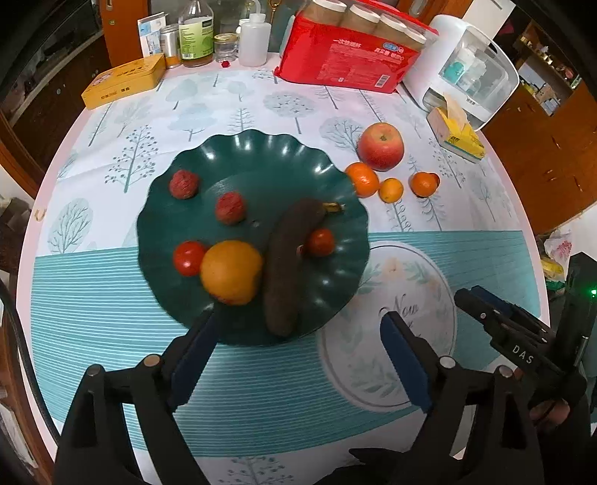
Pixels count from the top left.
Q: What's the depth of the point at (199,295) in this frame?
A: around 7.6 in
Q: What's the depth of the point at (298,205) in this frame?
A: around 8.8 in
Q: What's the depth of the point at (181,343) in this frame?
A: around 3.3 in
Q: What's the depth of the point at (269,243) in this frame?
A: around 8.0 in
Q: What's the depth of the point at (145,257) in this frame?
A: around 7.2 in
